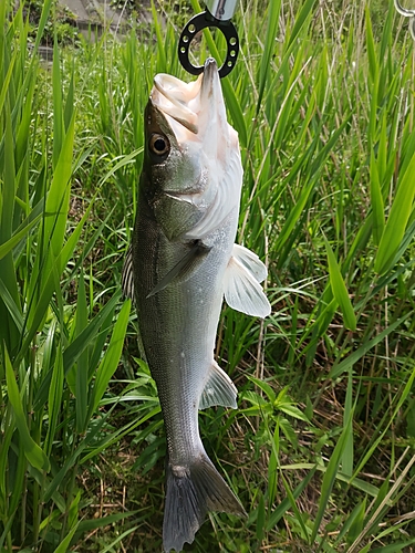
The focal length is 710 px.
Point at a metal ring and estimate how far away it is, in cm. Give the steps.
Location: (199, 27)
Edges: (179, 38), (238, 48)
Size in pixels = √((238 − 179)² + (48 − 38)²) = 60 px
Physical size ≈ 4.8 cm
Depth = focal length × physical size / size in pixels = 710 × 4.8 / 60 = 56.8 cm
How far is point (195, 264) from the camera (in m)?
0.637
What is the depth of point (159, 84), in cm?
59.9
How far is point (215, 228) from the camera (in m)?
0.632
